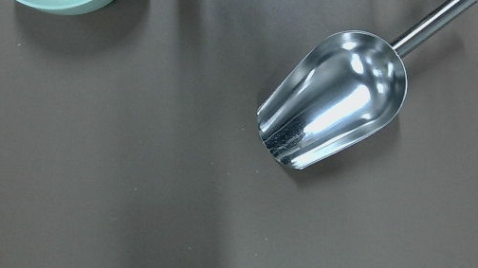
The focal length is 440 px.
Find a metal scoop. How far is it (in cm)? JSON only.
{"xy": [344, 92], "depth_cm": 41.9}
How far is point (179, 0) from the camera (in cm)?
45.4
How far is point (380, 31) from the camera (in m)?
0.455
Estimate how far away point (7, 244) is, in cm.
39.9
